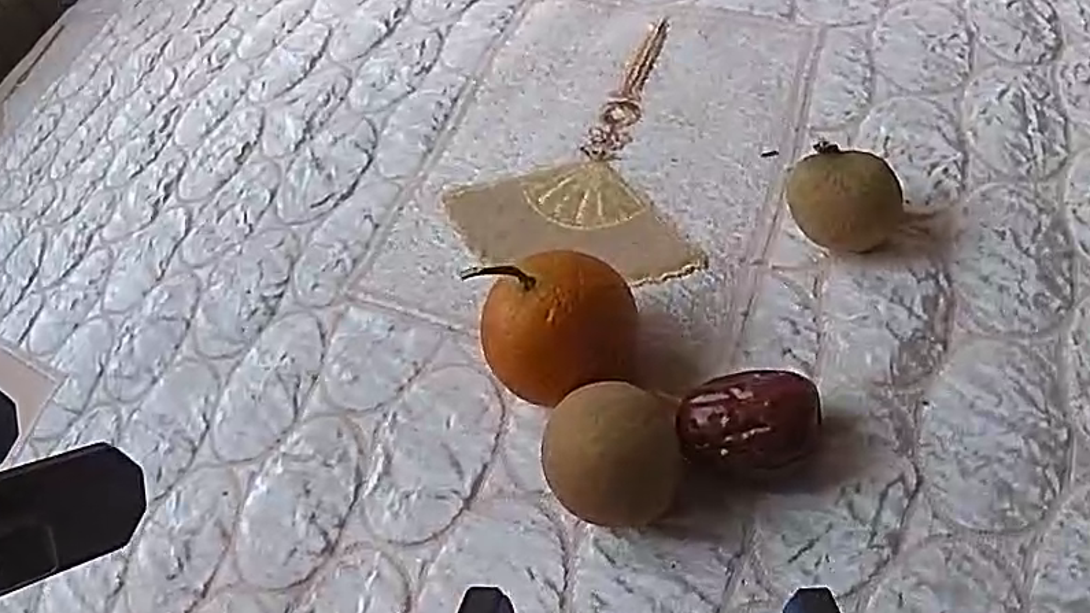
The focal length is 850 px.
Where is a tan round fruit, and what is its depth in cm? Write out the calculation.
Pixel: (608, 439)
Edge pixels: (612, 381), (612, 527)
Size in pixels = 527 - 381 = 146 px
Actual size ≈ 2.7 cm
Distance = focal length * actual size / size in pixels = 850 * 2.7 / 146 = 15.7 cm
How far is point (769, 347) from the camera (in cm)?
18.1
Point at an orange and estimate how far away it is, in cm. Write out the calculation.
Pixel: (561, 309)
Edge pixels: (481, 345), (633, 305)
Size in pixels = sqrt((633 - 481)^2 + (345 - 305)^2) = 157 px
Actual size ≈ 3.2 cm
Distance = focal length * actual size / size in pixels = 850 * 3.2 / 157 = 17.3 cm
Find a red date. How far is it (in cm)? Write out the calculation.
Pixel: (760, 420)
Edge pixels: (676, 423), (820, 423)
Size in pixels = 820 - 676 = 144 px
Actual size ≈ 2.7 cm
Distance = focal length * actual size / size in pixels = 850 * 2.7 / 144 = 15.9 cm
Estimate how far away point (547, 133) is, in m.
0.230
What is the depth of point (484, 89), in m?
0.247
